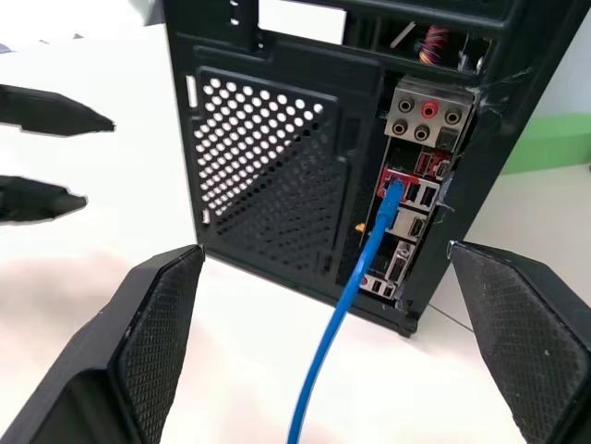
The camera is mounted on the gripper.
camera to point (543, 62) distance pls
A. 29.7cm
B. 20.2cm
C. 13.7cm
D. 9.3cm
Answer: C.
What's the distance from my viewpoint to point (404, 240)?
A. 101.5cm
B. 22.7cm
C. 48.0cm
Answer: B.
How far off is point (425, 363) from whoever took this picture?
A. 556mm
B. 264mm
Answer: B.
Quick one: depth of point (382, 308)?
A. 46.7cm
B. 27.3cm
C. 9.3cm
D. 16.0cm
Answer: B.
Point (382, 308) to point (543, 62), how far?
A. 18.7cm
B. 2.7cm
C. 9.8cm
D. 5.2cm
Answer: A.
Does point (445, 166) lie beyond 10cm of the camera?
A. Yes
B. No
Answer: A.
